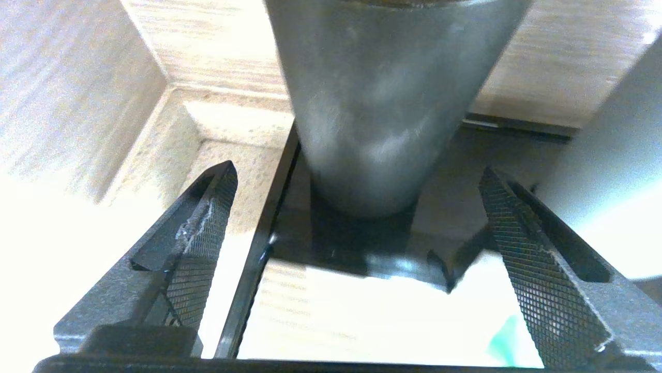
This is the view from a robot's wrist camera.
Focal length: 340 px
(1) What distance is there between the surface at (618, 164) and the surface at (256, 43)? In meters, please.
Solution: Estimated: 0.183 m.
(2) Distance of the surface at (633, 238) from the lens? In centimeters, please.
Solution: Roughly 11.8 cm from the viewpoint.
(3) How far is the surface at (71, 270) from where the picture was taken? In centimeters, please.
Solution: That's 17.6 cm.
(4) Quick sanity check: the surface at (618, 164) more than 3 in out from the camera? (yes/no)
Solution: yes
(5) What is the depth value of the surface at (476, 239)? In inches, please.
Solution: 5.9 in from the camera.
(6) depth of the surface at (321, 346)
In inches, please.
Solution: The camera is 5.2 in from the surface at (321, 346).
